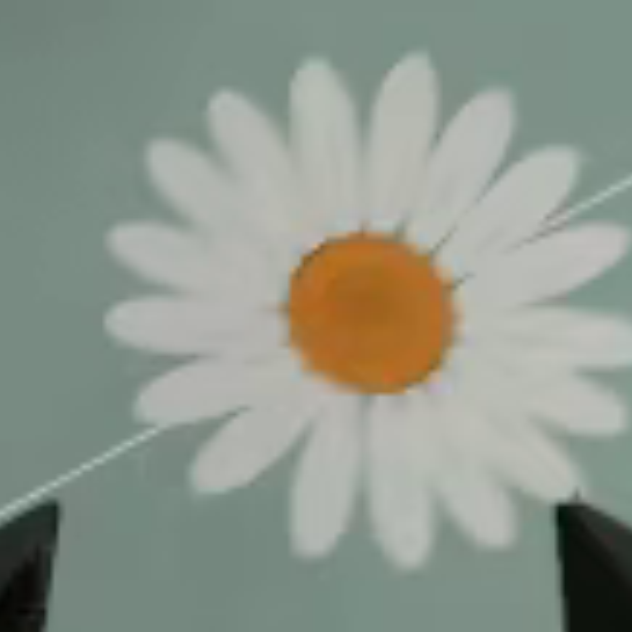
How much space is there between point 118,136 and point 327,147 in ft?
0.168

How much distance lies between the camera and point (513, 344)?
32.1cm

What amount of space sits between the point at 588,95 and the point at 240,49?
0.084 m

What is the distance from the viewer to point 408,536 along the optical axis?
32.6cm

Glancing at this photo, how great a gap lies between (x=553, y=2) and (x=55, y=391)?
0.153 m

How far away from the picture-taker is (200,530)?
12.86 inches

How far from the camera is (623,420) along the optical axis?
1.055 ft

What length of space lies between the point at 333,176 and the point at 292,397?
0.054 meters

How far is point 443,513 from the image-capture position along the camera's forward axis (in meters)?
0.325

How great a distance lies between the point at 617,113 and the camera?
31.6 centimetres

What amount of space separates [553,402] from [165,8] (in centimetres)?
13.4

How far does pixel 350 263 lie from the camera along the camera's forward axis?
0.321 metres

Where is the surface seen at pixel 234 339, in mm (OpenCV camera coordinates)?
(-20, 6, 323)

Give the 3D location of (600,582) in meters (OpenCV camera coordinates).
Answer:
(0.037, 0.035, 0.177)

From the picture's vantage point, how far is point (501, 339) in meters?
0.321

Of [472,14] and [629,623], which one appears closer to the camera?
[629,623]

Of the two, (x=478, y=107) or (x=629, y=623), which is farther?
(x=478, y=107)

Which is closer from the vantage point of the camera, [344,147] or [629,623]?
[629,623]

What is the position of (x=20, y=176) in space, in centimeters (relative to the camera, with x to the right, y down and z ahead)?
(-7.3, -3.4, 32.6)

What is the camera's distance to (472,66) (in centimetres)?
31.7
